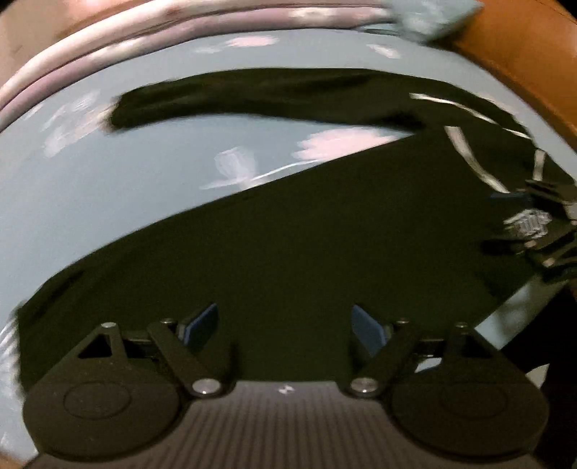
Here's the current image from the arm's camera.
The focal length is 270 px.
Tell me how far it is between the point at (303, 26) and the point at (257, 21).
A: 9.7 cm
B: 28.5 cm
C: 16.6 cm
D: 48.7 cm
C
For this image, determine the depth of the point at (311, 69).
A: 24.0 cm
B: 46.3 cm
B
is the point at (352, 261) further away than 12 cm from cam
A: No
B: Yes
B
